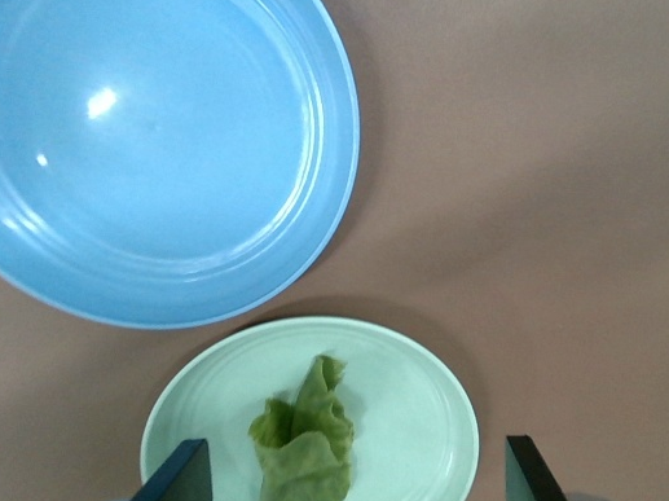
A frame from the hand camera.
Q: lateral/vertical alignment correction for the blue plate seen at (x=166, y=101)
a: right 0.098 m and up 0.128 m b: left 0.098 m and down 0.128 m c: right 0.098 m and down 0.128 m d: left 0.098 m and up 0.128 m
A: d
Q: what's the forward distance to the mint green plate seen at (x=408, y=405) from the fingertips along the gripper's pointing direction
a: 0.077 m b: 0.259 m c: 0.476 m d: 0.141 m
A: d
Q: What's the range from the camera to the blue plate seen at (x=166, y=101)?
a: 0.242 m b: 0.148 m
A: a
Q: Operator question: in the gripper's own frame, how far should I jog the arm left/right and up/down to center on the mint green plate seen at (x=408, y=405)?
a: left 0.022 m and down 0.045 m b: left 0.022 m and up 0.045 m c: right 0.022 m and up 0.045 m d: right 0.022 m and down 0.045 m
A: d
